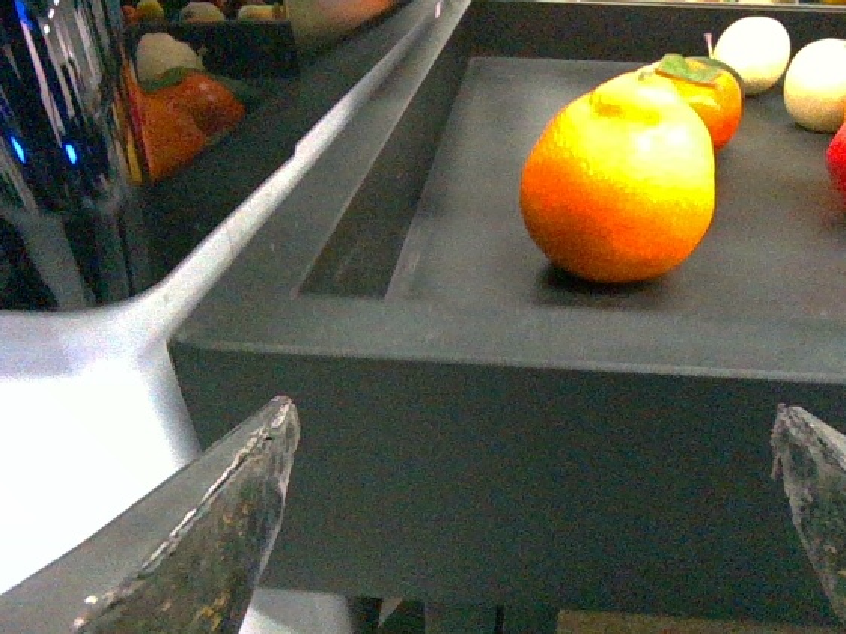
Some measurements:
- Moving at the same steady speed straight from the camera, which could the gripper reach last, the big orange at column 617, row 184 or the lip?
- the big orange
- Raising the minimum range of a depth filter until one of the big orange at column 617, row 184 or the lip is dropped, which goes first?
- the lip
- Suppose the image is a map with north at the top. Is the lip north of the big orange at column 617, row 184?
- no
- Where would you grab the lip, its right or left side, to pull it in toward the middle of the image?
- left
